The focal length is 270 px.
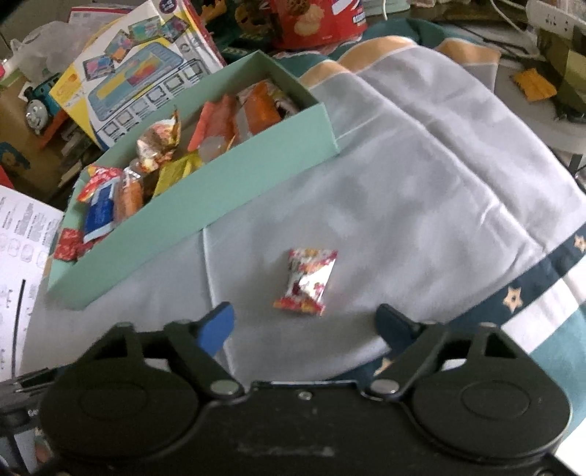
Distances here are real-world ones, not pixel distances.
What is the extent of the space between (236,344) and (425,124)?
257 millimetres

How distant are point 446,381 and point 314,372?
0.388 ft

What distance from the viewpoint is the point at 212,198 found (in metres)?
0.23

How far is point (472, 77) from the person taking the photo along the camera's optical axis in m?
0.27

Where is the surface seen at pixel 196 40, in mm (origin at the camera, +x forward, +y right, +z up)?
(336, -177, 337)

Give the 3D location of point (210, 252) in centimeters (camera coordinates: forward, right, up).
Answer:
(23.5, -8.2, -0.9)

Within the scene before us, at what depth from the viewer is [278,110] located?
0.27 meters

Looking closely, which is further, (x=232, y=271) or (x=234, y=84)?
(x=234, y=84)

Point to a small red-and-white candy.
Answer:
[306, 282]

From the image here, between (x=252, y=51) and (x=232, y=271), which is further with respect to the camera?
(x=252, y=51)

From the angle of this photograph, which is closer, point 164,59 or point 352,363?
point 352,363

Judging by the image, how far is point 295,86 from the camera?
249mm

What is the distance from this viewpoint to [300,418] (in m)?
0.05

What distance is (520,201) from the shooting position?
16.5 centimetres

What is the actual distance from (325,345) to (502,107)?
31.3 cm

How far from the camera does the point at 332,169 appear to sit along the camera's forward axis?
0.24 m

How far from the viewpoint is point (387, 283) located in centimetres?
17.1

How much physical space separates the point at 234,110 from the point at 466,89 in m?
0.31
